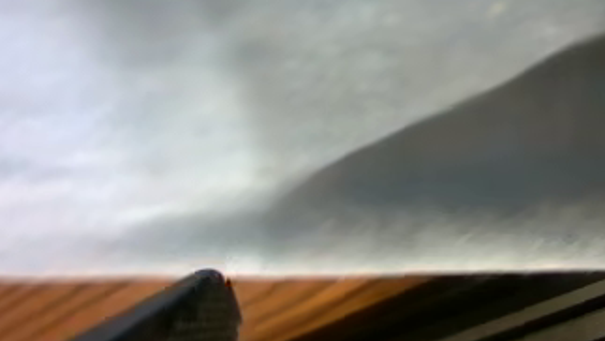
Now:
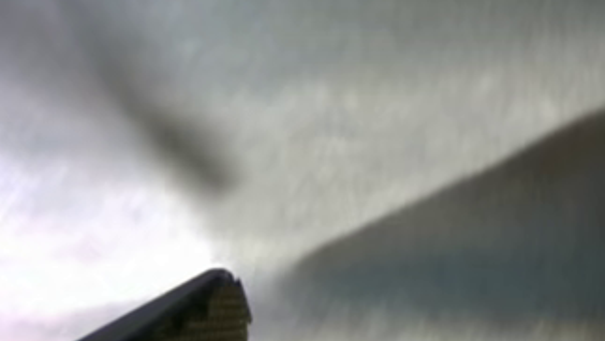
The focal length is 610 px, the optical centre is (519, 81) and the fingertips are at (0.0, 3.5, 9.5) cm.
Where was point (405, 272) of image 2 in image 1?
[422, 177]
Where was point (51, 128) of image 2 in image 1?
[141, 45]
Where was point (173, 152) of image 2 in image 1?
[240, 71]
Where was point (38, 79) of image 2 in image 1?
out of view
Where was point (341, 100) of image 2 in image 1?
[378, 20]
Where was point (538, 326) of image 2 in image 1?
[540, 213]
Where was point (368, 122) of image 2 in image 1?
[398, 41]
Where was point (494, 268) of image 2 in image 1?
[498, 169]
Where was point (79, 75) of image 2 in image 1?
out of view
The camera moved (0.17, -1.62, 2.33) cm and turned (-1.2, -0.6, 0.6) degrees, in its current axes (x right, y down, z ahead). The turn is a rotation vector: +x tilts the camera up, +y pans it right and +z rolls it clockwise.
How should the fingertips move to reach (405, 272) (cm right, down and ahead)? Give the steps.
Match in image 1: (422, 177)
Lens distortion: small
With the camera's turn undone = (422, 177) rotated by (1.2, 0.6, -0.6) degrees = (430, 165)
Shift in y = 165 - 272 = -107 px
Pixels from centre = 165 - 81 = 84 px
Depth = (focal length * move down - pixels from centre * move ahead) / shift = (610 * (-1.62) - 84 * 2.33) / (-107) = (-988.2 - 195.72) / (-107) = -1183.92 / (-107) = 11.1 cm
Right of the camera = (x - centre x) * depth / focal length = (405 - 519) * 11.1 / 610 = -2.1 cm
Down from the camera = (y - centre y) * depth / focal length = (272 - 81) * 11.1 / 610 = 3.5 cm
From the fingertips = (right, down, depth) - fingertips = (-2.1, 3.5, 11.1) - (0.0, 3.5, 9.5) = (-2.1, 0.0, 1.6) cm
If I closed now, would that point be between the fingertips? maybe
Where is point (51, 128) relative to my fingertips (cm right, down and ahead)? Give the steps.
Match in image 1: (141, 45)
Lens distortion: small
With the camera's turn undone = (141, 45) rotated by (1.2, 0.6, -0.6) degrees = (149, 36)
Shift in x = 149 - 51 = 98 px
Pixels from centre = 149 - 519 = -370 px
Depth = (focal length * move right - pixels from centre * move ahead) / shift = (610 * 0.17 - (-370) * 2.33) / 98 = (103.7 - (-862.1)) / 98 = 965.8 / 98 = 9.9 cm
Right of the camera = (x - centre x) * depth / focal length = (51 - 519) * 9.9 / 610 = -7.6 cm
Down from the camera = (y - centre y) * depth / focal length = (128 - 81) * 9.9 / 610 = 0.8 cm
From the fingertips = (right, down, depth) - fingertips = (-7.6, 0.8, 9.9) - (0.0, 3.5, 9.5) = (-7.6, -2.7, 0.4) cm
If I closed now, would that point be between the fingertips? no
